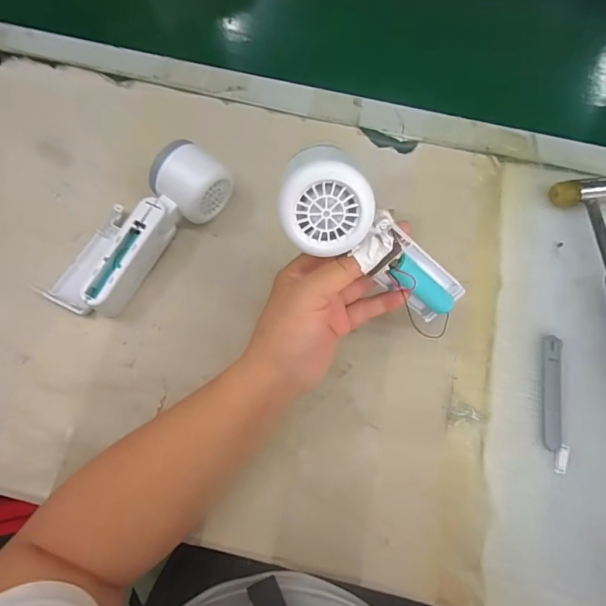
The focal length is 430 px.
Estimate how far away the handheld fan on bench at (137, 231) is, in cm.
37.6
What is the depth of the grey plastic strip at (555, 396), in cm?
35.9
